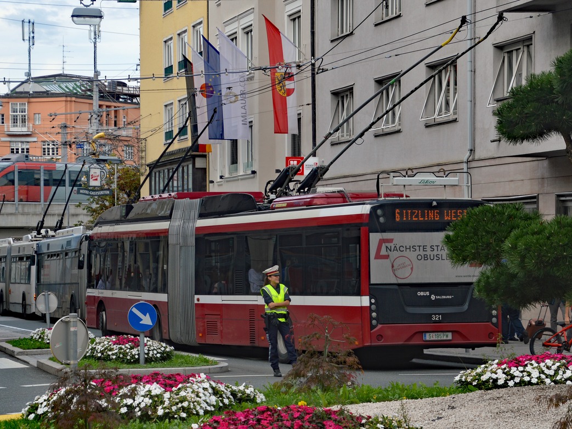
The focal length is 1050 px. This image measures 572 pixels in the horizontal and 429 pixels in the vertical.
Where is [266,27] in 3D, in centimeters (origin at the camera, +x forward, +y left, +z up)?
(2795, 51, 496)

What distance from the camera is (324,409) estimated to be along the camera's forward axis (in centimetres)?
799

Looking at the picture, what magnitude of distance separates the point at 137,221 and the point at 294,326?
746 centimetres

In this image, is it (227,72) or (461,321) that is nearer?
(461,321)

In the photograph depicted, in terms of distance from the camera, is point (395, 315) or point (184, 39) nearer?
point (395, 315)

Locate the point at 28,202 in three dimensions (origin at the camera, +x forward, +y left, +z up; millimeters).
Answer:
(68037, 16720, 802)

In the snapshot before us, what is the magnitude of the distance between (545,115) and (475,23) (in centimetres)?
1629

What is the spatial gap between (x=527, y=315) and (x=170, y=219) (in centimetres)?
815

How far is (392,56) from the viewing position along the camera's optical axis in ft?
93.7

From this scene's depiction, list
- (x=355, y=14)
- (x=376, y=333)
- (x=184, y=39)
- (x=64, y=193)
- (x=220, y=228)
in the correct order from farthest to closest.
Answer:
(x=64, y=193)
(x=184, y=39)
(x=355, y=14)
(x=220, y=228)
(x=376, y=333)

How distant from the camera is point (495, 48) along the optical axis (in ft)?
80.5

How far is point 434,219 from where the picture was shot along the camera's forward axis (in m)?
16.5

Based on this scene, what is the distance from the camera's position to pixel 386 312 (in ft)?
52.8

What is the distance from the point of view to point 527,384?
1011 cm

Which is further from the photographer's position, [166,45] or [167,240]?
[166,45]

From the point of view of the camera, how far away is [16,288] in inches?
1613

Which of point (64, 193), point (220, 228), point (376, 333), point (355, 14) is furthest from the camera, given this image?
point (64, 193)

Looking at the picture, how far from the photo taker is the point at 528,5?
2152 centimetres

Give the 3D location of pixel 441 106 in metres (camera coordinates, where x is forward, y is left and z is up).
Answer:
(26.92, -3.97, 2.75)

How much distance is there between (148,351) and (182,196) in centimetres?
529

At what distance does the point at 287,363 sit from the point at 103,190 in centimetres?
2767

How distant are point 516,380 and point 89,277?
1816 centimetres

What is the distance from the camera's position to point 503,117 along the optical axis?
9.50 m
